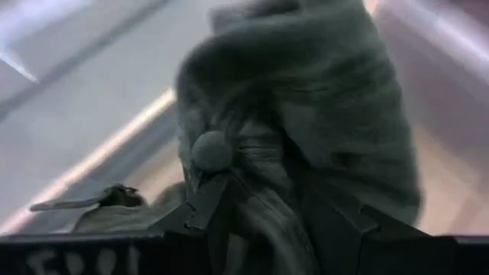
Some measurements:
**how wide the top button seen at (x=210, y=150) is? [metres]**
0.016 m

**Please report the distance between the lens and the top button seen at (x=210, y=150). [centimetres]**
9.4 cm

